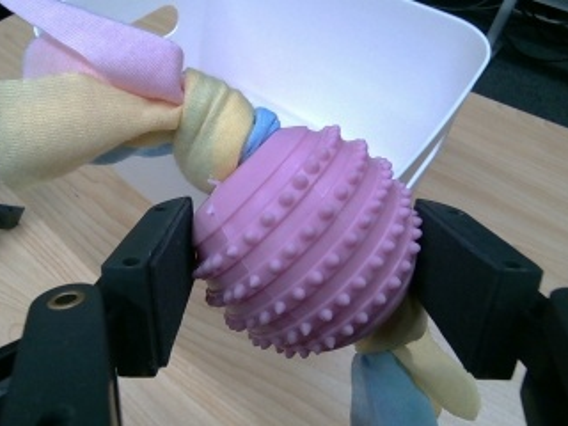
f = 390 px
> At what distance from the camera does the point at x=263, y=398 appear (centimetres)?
Depth: 25.5 cm.
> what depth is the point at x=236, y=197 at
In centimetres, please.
Around 8.7 cm.
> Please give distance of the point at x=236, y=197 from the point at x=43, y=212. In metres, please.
Around 0.321 m, point to point.
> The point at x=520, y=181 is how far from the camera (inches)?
Depth: 14.6 in.
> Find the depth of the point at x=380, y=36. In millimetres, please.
Maybe 286 mm.
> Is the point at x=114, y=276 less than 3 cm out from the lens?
nope
